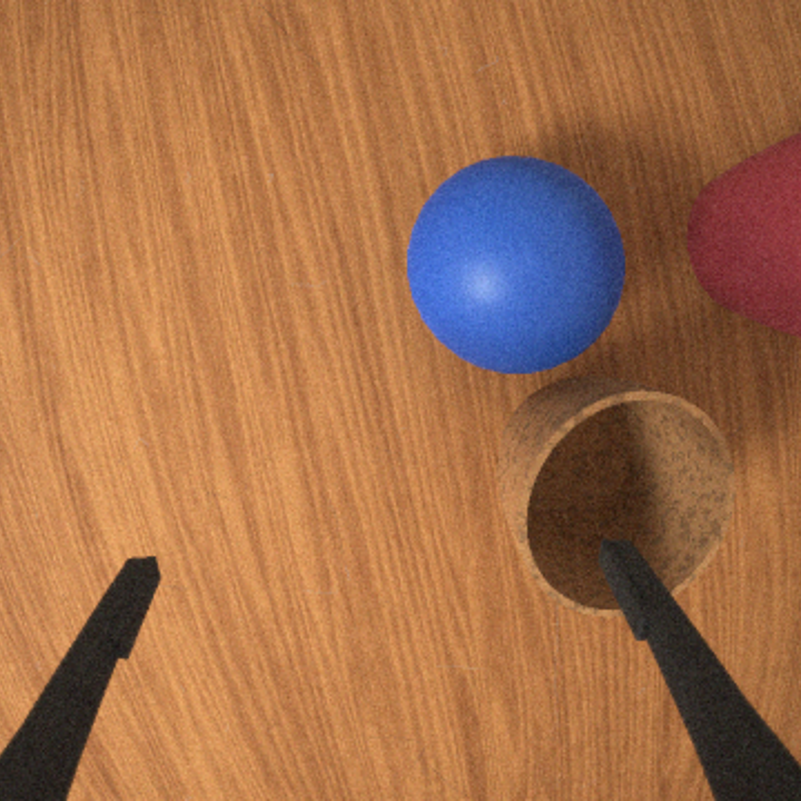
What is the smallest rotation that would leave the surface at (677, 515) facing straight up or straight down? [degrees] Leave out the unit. 86
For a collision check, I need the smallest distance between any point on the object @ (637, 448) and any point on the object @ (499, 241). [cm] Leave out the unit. 0.8
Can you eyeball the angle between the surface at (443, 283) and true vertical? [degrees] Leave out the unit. 39
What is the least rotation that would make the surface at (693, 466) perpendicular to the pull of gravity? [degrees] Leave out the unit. 87
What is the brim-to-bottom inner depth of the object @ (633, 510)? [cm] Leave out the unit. 6.3
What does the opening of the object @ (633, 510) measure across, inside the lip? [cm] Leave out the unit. 6.4
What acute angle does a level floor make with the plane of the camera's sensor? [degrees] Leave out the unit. 11
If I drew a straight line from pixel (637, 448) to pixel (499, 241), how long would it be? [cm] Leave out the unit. 11.4
